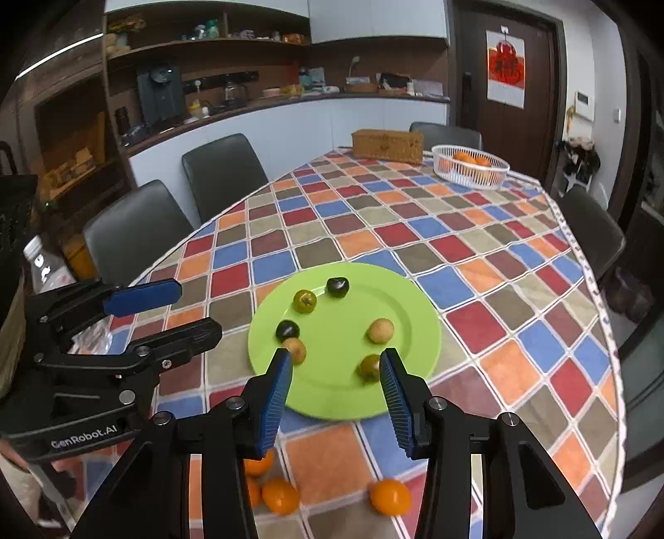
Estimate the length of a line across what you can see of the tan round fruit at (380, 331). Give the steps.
Physical size: about 3.0 cm
Opposite edges: (371, 341), (390, 321)
Size in pixels = sqrt((390 - 371)^2 + (341 - 321)^2) = 28 px
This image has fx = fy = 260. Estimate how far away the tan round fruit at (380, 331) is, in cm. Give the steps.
Distance from the camera = focal length * physical size / size in pixels = 260 * 3.0 / 28 = 27.9 cm
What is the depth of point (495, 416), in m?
0.201
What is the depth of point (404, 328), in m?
0.288
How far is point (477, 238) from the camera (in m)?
0.434
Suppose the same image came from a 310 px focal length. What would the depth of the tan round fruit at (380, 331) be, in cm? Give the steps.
Distance from the camera = focal length * physical size / size in pixels = 310 * 3.0 / 28 = 33.2 cm
